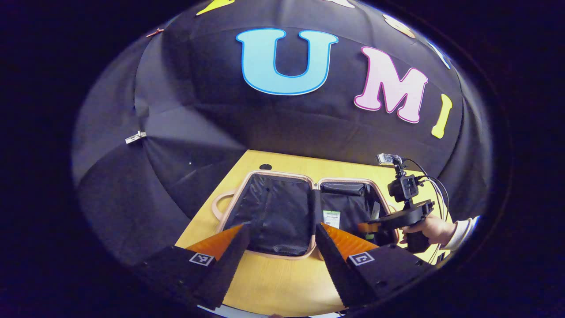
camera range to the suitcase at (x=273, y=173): 49.7 cm.
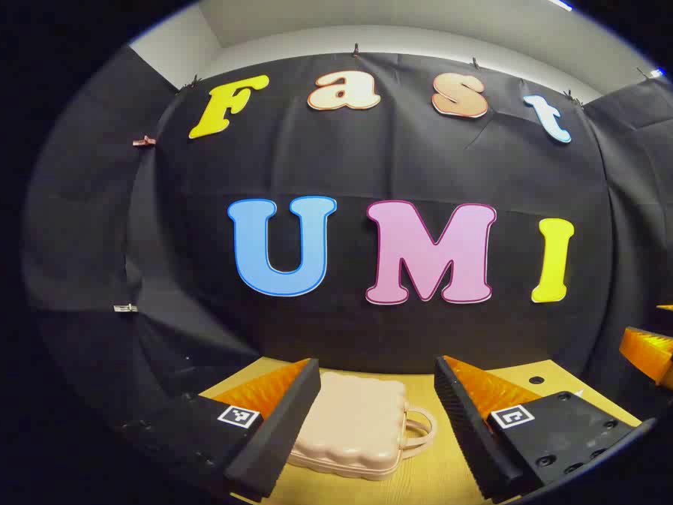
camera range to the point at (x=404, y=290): 63.8 cm.
